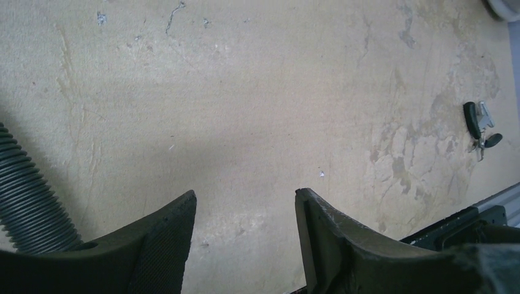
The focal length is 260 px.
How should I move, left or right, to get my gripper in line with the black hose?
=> Left.
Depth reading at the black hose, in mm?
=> About 126mm.
